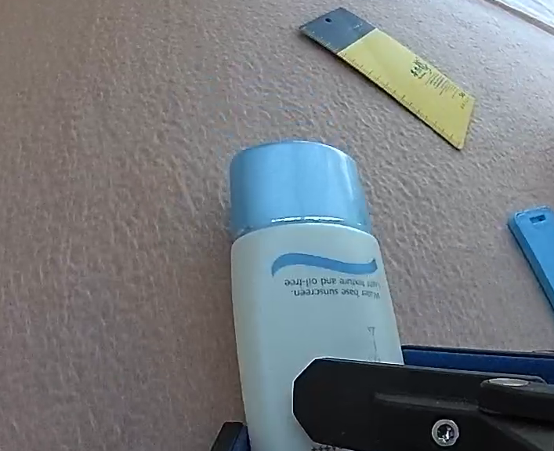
point x=291, y=81 further than 0.1 metres from cam
Return JSON.
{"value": true}

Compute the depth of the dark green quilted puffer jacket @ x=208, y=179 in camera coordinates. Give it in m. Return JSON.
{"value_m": null}

Give me the range from the camera to point x=130, y=154. Give it in m. Return JSON.
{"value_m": 0.159}

Give the 3D distance separating the sunscreen bottle @ x=310, y=329 and point x=170, y=308. Give it in m. Return JSON.
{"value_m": 0.044}

